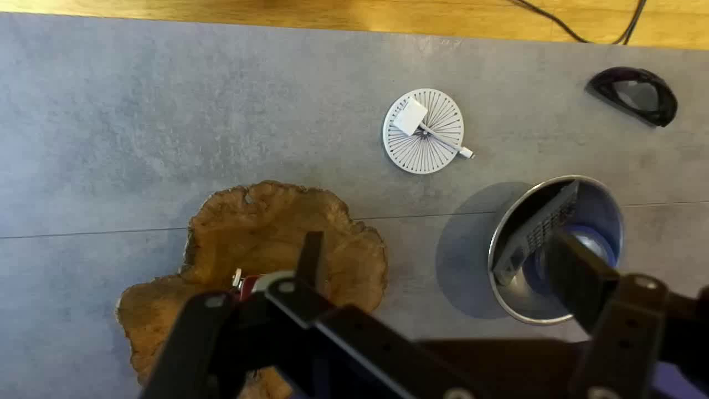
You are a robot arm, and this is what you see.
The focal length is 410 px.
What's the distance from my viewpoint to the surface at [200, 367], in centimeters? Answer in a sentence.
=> The depth of the surface at [200, 367] is 8.7 cm.
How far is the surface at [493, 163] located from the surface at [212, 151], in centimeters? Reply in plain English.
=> Straight-line distance, the surface at [493, 163] to the surface at [212, 151]: 35.2 cm.
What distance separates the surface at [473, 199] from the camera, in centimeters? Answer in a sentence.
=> The surface at [473, 199] lies at roughly 54.4 cm from the camera.
